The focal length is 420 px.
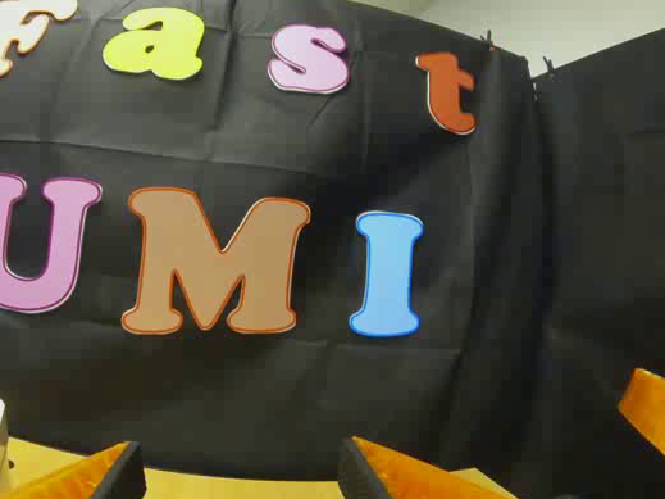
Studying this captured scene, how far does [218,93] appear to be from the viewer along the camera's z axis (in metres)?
0.74

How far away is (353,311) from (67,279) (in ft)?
1.79

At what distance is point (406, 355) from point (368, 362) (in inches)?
3.25

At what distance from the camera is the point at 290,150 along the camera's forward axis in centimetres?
76.2

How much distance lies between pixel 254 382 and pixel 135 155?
54.2cm

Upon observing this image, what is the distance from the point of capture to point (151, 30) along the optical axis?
0.71 meters

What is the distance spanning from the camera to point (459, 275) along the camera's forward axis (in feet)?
2.69

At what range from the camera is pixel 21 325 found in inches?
22.91

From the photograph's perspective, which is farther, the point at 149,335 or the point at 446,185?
the point at 446,185

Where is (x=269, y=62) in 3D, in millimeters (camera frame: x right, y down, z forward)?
(-114, -451, 770)

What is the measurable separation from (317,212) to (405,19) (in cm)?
64.4

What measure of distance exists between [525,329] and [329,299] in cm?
46.2

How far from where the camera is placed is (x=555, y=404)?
2.336ft

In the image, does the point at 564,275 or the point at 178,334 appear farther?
the point at 564,275

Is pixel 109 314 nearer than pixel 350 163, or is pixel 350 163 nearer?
pixel 109 314

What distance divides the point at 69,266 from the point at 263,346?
1.316ft

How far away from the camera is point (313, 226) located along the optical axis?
767 mm

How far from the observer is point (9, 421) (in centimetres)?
55.5

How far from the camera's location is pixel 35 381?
1.913 feet

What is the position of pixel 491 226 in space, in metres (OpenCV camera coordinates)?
(0.348, -0.055, 0.835)

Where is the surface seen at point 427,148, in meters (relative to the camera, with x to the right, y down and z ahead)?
(0.214, -0.246, 0.847)
